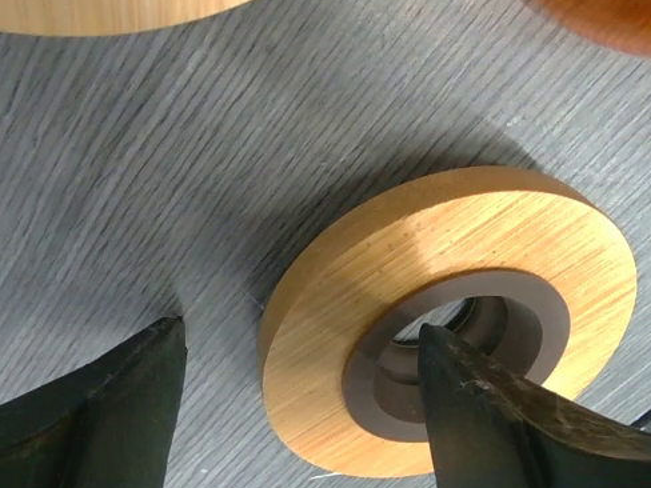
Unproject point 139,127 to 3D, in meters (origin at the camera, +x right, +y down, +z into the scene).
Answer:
(-0.038, -0.024, 0.118)

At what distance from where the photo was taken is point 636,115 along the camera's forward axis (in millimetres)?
147

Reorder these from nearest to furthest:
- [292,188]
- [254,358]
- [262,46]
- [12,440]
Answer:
[12,440]
[262,46]
[292,188]
[254,358]

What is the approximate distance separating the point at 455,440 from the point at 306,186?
6.5 centimetres

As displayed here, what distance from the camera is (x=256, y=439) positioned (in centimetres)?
18.6

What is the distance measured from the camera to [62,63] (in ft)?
0.354

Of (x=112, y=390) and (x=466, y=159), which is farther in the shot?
(x=466, y=159)

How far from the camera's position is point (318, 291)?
124mm

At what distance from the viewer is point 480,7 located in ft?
0.399

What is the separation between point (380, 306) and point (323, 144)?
0.127 feet

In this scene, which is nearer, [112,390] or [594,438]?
[594,438]

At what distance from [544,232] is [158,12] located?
93 millimetres

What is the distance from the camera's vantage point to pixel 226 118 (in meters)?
0.122

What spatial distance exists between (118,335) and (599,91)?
13.4 cm

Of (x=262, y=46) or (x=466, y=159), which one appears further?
(x=466, y=159)

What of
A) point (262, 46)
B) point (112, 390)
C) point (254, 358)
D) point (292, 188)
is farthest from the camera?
point (254, 358)

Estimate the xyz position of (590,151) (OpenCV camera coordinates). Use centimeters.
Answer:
(6.8, -2.4, 15.0)

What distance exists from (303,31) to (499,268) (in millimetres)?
67

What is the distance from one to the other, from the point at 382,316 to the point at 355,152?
0.125 ft

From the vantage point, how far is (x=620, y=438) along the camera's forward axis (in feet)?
0.246

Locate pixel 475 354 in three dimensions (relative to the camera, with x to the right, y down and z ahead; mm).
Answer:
(30, 22, 117)

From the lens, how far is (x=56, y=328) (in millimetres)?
142

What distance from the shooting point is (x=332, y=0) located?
11.3cm
